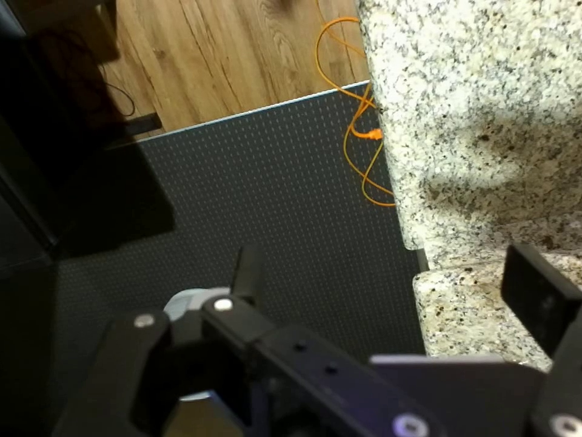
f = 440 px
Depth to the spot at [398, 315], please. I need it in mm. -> Its depth is about 2012 mm.
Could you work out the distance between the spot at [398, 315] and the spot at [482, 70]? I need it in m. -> 1.604 m or so.
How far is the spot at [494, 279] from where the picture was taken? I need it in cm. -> Roughly 59.8 cm from the viewpoint.
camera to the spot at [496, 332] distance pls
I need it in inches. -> It's about 25.8 in away.
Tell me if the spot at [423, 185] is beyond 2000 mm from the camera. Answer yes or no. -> No
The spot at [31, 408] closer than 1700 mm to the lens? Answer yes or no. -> No
